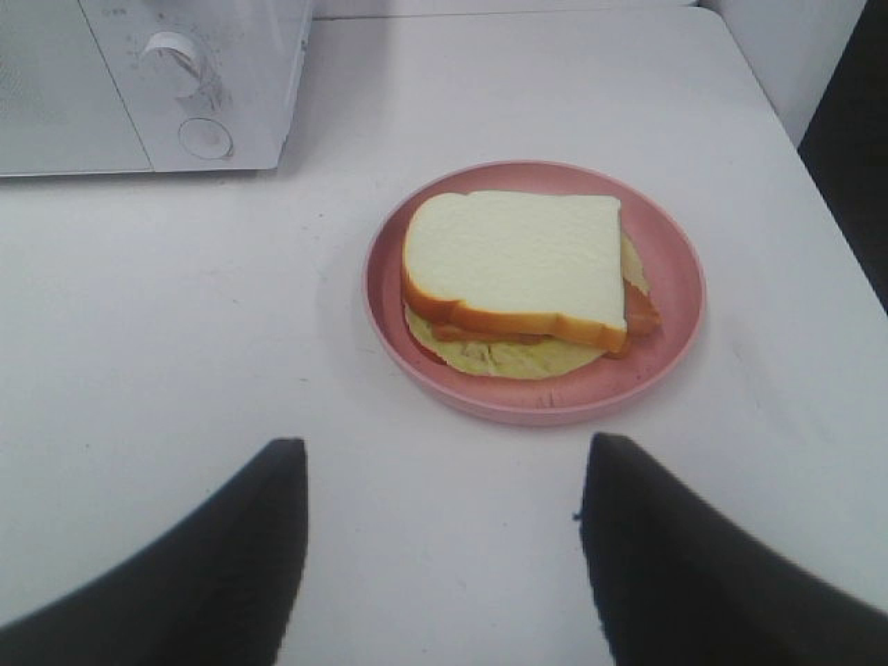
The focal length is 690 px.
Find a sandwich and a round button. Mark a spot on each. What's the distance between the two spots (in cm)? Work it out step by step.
Sandwich: pixel (525, 285), depth: about 39.6 cm
Round button: pixel (204, 138), depth: about 49.7 cm
Difference across the image: about 24.2 cm
Depth difference = 49.7 - 39.6 = 10.1 cm
Total distance = sqrt(difference across the image^2 + depth difference^2) = sqrt(24.2^2 + 10.1^2) = 26.2 cm
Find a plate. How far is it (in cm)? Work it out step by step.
Pixel: (590, 391)
Opposite edges: (365, 293), (704, 293)
Apparent size = 704 - 365 = 339 px
True size: about 20.6 cm
Depth = focal length * true size / apparent size = 690 * 20.6 / 339 = 41.9 cm
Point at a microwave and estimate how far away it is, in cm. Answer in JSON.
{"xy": [115, 86], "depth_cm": 46.3}
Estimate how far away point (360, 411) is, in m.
0.41
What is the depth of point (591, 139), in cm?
56.6
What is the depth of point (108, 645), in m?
0.06
